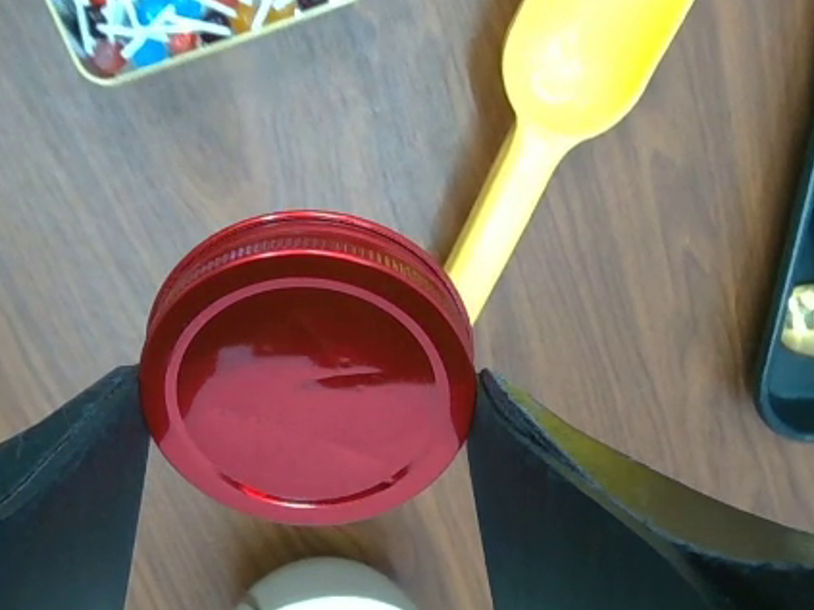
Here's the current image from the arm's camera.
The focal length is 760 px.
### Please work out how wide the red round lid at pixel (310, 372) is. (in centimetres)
That'd be about 5.9 centimetres.

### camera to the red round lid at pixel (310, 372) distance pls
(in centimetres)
Its depth is about 13.5 centimetres.

